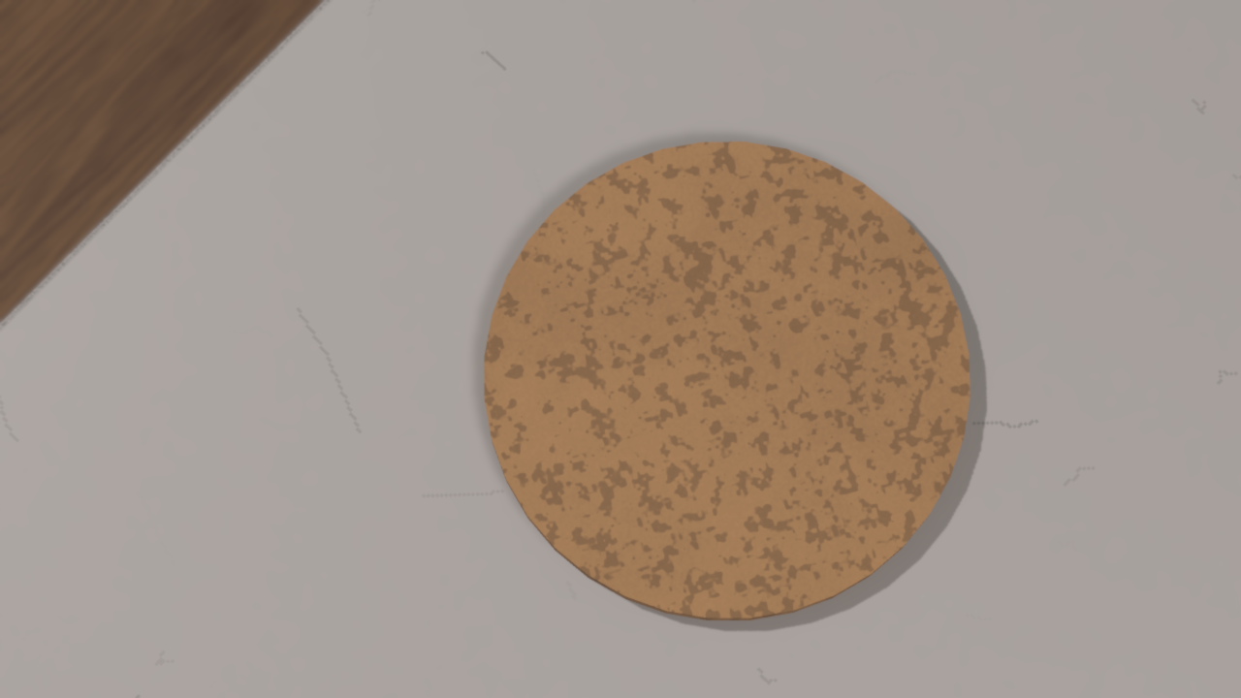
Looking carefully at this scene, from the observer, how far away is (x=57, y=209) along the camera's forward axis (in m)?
1.53

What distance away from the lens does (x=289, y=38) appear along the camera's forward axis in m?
0.60

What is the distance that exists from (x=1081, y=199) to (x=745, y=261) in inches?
2.69

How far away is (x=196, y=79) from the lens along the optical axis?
154.9 centimetres

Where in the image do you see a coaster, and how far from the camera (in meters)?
[726, 380], 0.586 meters

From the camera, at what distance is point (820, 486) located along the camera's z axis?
58.1cm

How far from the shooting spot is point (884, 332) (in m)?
0.59

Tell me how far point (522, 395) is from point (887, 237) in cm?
7.8

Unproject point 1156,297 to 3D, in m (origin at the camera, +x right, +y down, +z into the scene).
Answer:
(0.105, -0.010, 0.594)

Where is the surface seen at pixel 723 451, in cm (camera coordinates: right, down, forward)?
(2.0, 2.0, 58.3)

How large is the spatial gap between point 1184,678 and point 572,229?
0.15 m

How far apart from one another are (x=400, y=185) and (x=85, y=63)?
3.239 ft

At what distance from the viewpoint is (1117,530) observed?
1.916ft

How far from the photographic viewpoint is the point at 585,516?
58.0 cm

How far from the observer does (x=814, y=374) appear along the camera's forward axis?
1.922 ft
